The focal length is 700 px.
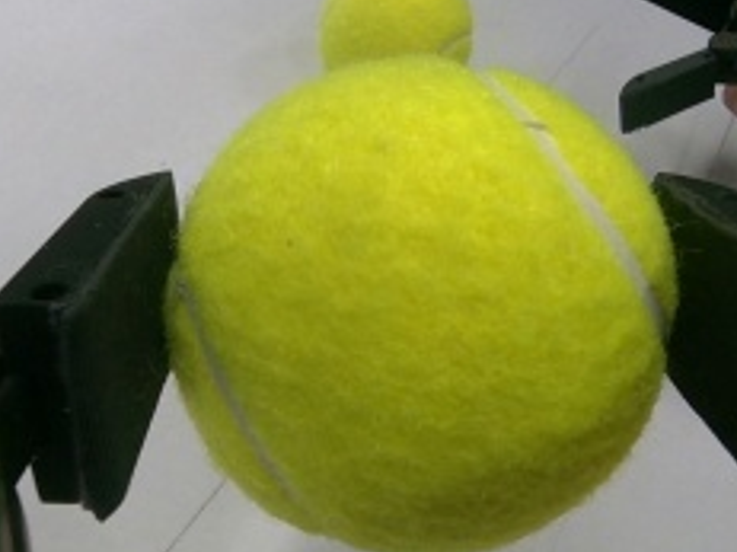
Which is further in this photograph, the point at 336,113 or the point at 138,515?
the point at 138,515

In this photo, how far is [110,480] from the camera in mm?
82

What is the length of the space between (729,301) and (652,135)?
302mm

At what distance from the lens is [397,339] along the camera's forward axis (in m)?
0.074

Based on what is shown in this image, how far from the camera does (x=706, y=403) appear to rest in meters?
0.094

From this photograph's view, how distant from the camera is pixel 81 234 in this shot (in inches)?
3.49

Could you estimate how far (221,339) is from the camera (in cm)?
8.4

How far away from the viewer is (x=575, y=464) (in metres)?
0.081

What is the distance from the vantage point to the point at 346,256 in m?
0.076

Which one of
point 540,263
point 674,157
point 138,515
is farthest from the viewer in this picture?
point 674,157

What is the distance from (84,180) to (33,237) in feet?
0.103

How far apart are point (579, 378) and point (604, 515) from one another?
0.167 meters

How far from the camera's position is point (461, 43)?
11.21 inches

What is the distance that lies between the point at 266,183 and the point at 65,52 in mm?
261

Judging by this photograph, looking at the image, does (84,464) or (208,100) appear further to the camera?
(208,100)

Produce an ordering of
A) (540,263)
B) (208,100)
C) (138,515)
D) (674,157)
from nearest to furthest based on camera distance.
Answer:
(540,263) → (138,515) → (208,100) → (674,157)

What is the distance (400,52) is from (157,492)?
18.4 cm

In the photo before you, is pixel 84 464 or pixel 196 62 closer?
pixel 84 464

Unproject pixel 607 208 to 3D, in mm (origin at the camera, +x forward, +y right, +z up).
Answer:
(81, 28, 8)

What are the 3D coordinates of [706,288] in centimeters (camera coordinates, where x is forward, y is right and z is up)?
(9.3, 4.6, -0.2)

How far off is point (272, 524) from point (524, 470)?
0.135 meters

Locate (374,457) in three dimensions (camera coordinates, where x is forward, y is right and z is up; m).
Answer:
(0.077, 0.001, -0.020)

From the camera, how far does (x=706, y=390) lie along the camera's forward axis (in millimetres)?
94
